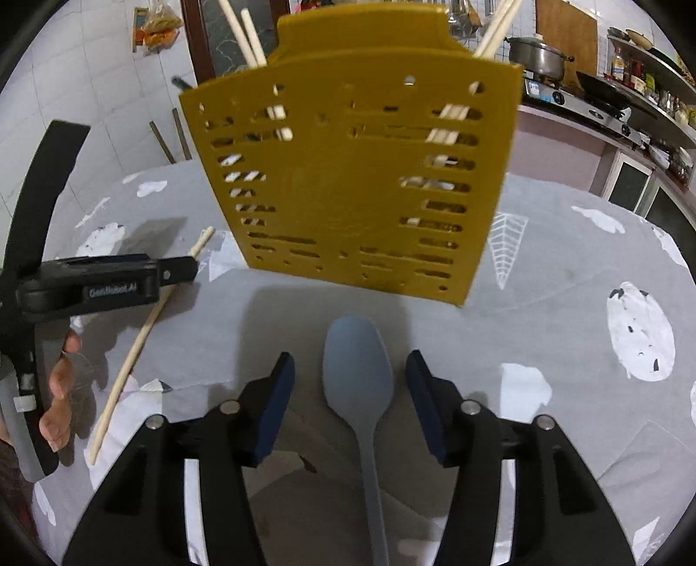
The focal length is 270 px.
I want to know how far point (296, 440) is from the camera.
10.8 cm
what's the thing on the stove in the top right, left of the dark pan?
it's a silver metal cooking pot with a lid.
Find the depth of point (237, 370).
13.3 cm
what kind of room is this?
a kitchen
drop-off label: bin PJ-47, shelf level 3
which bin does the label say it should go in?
bin PJ-47
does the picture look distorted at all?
yes, wide-angle fisheye with dark corners
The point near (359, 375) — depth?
12.0 cm
